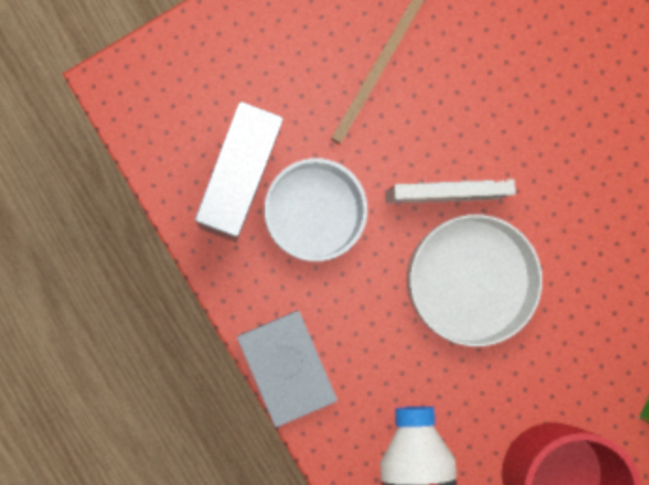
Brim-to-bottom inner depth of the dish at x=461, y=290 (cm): 3.5
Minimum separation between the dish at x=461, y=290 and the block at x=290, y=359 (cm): 8.1
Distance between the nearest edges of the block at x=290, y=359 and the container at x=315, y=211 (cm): 3.9
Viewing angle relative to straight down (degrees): 4
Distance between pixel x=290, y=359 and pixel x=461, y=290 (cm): 14.4
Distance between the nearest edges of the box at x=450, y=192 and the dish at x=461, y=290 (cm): 1.3
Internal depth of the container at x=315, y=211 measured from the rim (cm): 4.3
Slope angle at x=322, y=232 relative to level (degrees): 0
